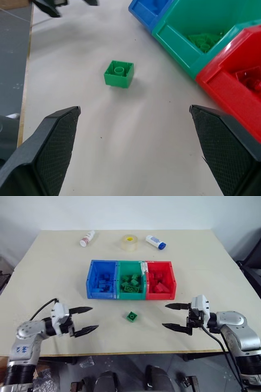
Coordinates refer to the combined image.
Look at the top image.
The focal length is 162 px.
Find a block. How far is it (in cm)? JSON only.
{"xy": [118, 73], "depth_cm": 21.3}
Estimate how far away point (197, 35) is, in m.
0.251
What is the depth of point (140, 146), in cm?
16.9
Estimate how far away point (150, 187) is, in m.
0.142
